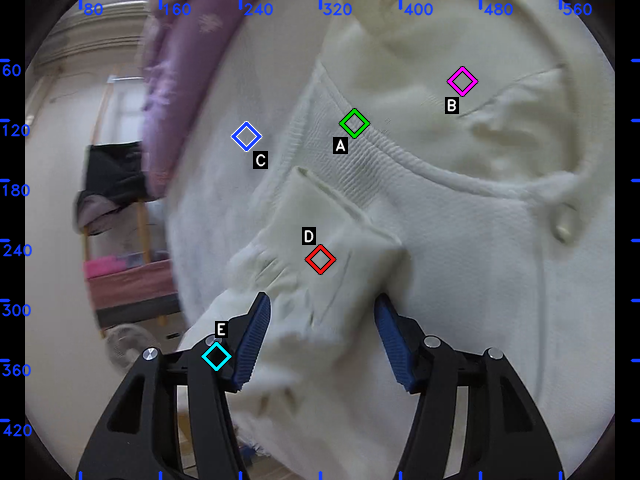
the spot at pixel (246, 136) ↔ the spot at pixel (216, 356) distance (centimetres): 23.0
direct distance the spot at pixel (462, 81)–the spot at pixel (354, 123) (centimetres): 6.6
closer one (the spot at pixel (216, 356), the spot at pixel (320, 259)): spot at pixel (216, 356)
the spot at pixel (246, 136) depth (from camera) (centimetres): 22.9
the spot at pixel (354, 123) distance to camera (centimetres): 11.6
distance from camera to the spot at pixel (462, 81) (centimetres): 7.0
